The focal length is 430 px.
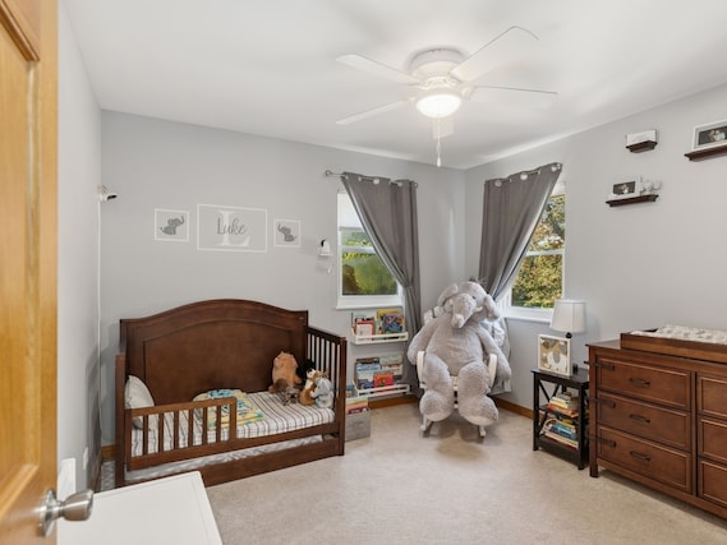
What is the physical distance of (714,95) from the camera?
253 cm

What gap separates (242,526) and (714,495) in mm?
2400

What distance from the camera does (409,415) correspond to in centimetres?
389

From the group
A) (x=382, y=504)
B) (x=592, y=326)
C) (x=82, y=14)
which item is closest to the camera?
(x=82, y=14)

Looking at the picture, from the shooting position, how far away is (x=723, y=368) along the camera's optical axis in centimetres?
209

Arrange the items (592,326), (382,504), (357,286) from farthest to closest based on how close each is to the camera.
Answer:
(357,286) → (592,326) → (382,504)

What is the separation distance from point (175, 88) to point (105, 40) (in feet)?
1.82

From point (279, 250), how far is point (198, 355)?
1.03 m

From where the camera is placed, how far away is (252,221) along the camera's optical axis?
3546mm

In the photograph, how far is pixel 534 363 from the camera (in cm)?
380

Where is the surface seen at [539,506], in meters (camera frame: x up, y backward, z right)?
(-1.29, -2.36, 0.98)

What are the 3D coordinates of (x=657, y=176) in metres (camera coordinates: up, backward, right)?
(0.64, -2.84, 1.97)

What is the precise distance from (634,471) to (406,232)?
8.40 feet

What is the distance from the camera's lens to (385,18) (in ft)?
6.17

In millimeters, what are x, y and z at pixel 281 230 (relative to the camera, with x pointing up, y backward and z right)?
(355, -3668, -687)

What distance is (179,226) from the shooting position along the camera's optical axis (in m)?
3.29

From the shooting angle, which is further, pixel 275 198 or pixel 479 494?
pixel 275 198

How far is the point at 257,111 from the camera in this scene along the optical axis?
3.04 meters

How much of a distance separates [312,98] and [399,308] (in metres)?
2.16

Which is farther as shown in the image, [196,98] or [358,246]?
[358,246]

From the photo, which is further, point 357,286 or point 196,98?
point 357,286

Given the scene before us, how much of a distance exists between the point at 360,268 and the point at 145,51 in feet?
7.98

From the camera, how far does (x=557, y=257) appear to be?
12.1 feet
